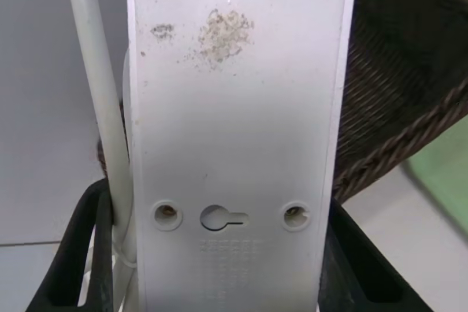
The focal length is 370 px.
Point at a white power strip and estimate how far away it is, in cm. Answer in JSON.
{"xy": [239, 55], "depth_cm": 8.6}
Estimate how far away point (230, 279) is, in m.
0.103
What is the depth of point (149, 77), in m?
0.088
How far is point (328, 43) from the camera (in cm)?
8.5
